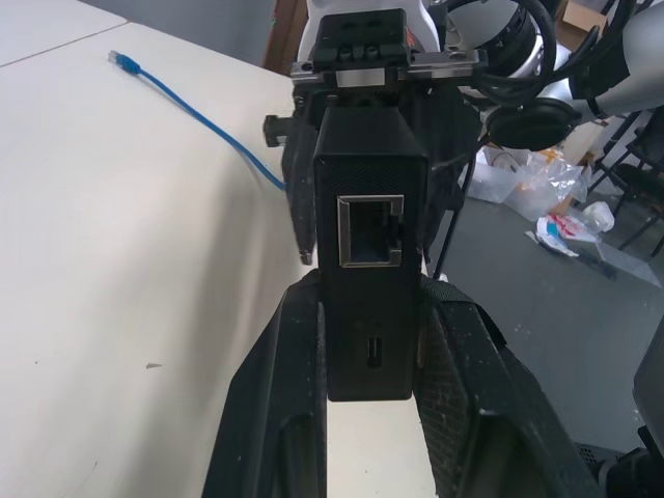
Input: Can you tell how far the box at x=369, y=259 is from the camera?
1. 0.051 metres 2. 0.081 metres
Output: 2.
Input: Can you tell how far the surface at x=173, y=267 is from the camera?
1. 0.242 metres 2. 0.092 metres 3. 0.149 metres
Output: 1.
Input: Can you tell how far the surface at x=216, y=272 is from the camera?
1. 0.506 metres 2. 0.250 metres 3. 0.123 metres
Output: 2.
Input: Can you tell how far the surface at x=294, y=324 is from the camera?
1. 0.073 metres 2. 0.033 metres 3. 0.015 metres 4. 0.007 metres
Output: 1.
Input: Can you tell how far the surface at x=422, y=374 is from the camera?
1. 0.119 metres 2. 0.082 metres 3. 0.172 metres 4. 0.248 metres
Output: 2.
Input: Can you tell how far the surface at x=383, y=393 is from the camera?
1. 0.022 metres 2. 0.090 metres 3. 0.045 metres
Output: 2.
